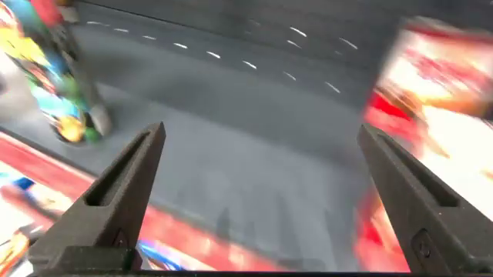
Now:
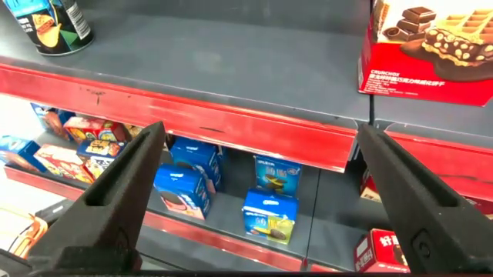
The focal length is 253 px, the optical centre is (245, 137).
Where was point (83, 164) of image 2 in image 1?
hidden
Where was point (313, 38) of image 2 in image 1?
[314, 173]
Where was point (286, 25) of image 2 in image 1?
[292, 150]
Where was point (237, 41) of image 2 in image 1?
[244, 161]
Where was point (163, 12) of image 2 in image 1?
[181, 108]
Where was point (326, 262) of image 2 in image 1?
out of view
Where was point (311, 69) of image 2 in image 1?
[308, 215]
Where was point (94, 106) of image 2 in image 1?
hidden
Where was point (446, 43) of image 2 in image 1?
hidden
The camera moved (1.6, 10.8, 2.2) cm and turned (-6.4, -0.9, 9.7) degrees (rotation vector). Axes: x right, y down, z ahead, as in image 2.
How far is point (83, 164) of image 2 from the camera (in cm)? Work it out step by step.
Same point in image 1: hidden, so can't triangulate
Depth by eye ≈ 59.0 cm
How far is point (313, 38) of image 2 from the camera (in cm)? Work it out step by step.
Same point in image 1: (314, 173)
Lens distortion: small
With the camera's turn undone = (314, 173) rotated by (6.4, 0.9, -9.7) degrees = (320, 132)
Disparity in y = 132 − 38 = 94 px
Pixels from centre = 132 − 137 = -5 px
Depth = (focal length × move down − pixels from centre × move ahead) / disparity = (253 × 10.8 − (-5) × 2.2) / 94 = (2732.4 − (-11)) / 94 = 2743.4 / 94 = 29.2 cm
